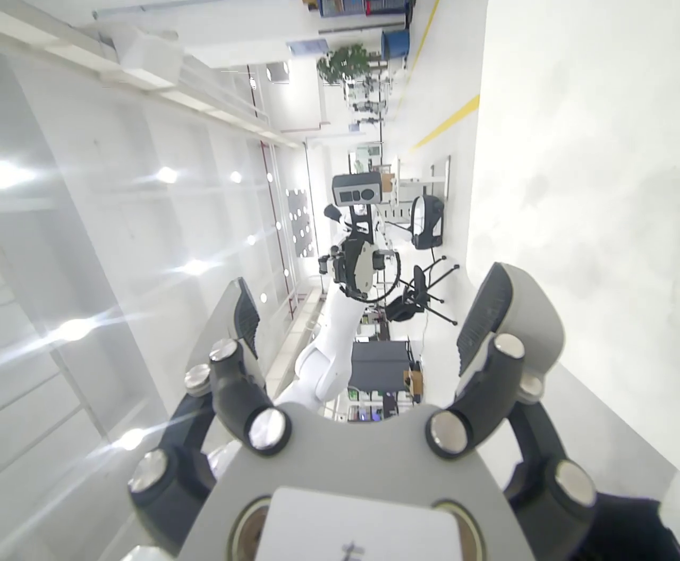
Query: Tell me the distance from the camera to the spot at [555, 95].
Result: about 0.290 m
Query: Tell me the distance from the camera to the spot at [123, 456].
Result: about 3.280 m
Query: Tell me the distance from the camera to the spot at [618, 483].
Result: about 0.878 m
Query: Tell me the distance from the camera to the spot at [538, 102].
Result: about 0.318 m
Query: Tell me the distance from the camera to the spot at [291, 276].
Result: about 7.449 m
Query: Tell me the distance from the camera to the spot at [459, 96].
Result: about 2.263 m
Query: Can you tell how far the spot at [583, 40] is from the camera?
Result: about 0.249 m
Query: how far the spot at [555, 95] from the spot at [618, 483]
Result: about 1.398 m
